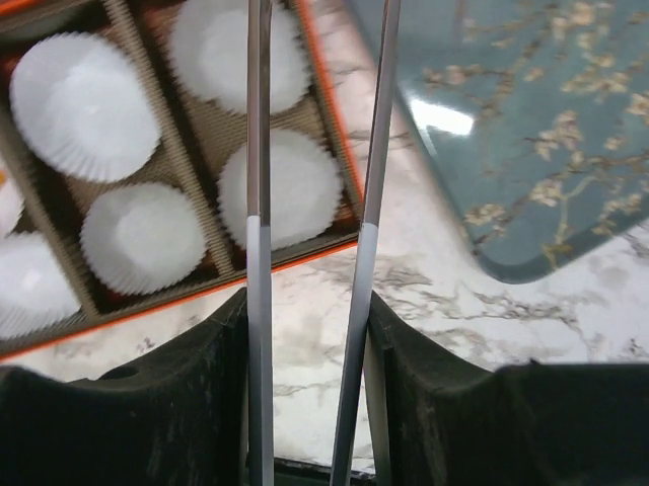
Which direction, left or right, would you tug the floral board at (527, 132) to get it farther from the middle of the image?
Right.
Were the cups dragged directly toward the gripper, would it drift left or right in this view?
Right.
